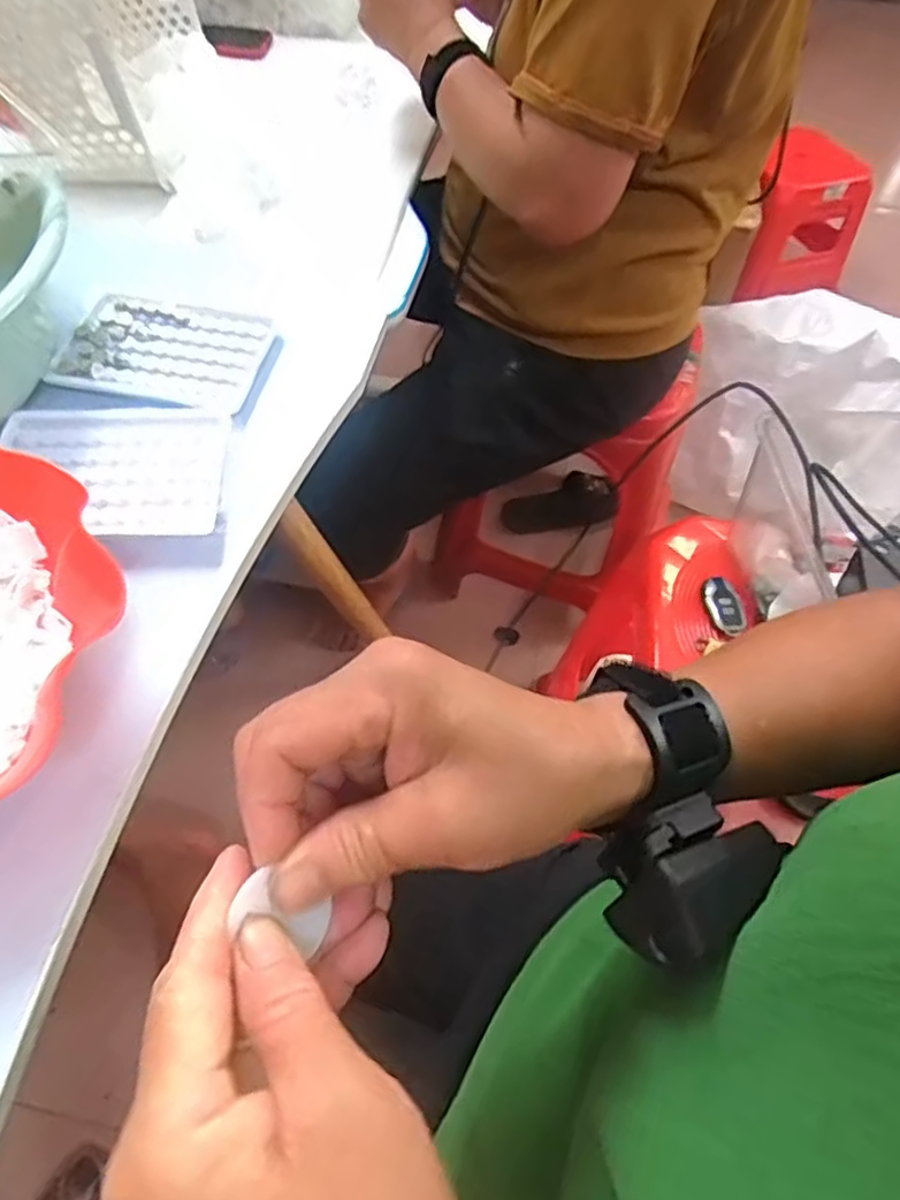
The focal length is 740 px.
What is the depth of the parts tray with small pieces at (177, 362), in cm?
49.0
